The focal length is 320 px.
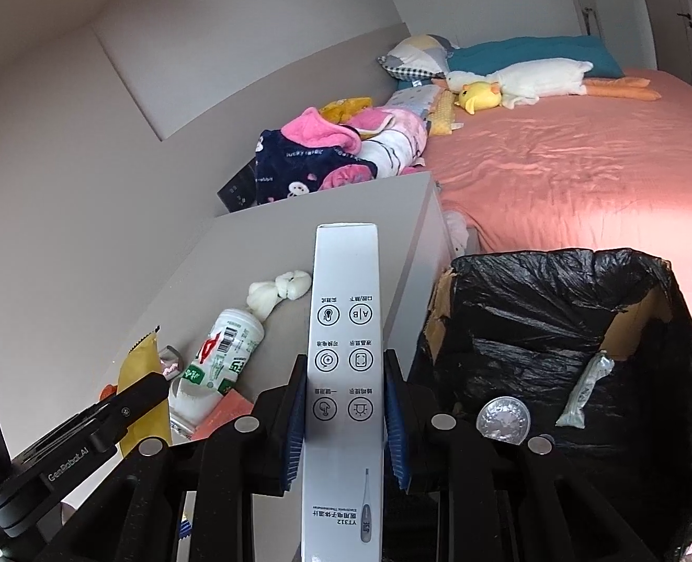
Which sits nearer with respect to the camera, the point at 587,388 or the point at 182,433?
the point at 182,433

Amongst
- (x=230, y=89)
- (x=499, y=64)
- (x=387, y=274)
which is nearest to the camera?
(x=387, y=274)

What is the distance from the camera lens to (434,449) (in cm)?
6.9

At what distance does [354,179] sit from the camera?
0.60m

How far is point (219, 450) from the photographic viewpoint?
6.3cm

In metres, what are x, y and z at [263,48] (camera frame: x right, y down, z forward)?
(-0.254, -0.714, 0.775)

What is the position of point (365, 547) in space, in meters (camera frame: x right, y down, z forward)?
(0.007, 0.093, 0.083)

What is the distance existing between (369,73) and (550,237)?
4.075 ft

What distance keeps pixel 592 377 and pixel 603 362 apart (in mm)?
34

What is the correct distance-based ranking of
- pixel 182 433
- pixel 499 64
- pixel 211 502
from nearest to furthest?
pixel 211 502 → pixel 182 433 → pixel 499 64

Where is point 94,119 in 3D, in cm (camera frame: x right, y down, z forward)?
(-47.1, -30.4, 40.7)

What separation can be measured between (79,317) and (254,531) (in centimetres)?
47.6

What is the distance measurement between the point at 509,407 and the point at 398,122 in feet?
2.75

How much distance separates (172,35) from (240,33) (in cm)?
25.1

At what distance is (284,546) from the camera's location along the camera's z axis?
164mm

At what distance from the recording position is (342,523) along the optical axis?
3.39 inches

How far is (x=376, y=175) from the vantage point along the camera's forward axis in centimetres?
67.5

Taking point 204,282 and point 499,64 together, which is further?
point 499,64

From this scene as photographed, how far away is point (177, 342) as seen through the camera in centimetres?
39.1

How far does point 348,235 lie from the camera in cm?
13.0

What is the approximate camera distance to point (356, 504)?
8.8cm

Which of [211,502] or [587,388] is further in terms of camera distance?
[587,388]

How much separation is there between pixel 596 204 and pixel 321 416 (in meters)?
0.85
